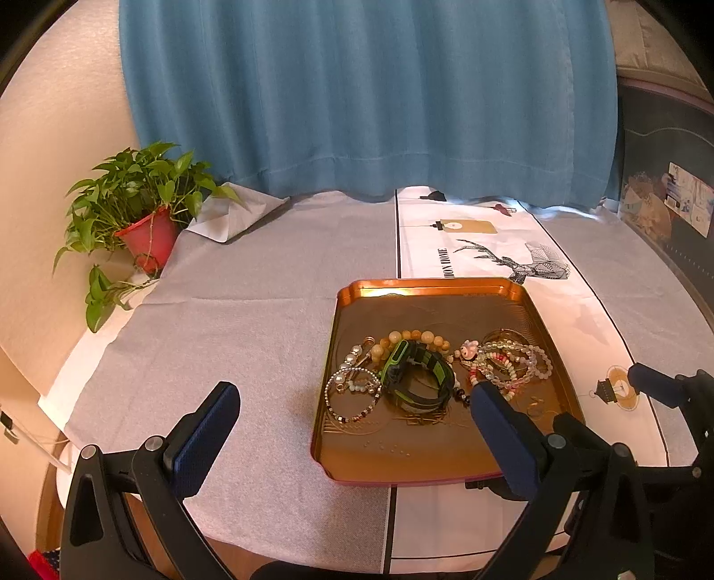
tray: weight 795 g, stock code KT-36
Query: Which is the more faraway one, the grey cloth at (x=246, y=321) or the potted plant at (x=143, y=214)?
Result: the potted plant
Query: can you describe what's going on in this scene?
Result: a metallic tray holding beaded bracelets and a black and green watch-like band sits on a table with a grey and white printed cover. a leafy plant stands off to the left and a blue curtain hangs behind. dark gripper arms reach in from the bottom of the view.
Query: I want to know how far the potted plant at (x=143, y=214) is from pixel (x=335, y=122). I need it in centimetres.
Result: 47.4 cm
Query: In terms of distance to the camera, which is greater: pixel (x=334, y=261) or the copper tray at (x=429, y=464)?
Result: pixel (x=334, y=261)
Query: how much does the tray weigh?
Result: 795 g
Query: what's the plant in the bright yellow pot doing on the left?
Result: the pot is actually red, and the leafy green plant in it is just trailing over its sides.
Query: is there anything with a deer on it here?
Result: yes, the white printed section of the table cover has a deer drawing on it.
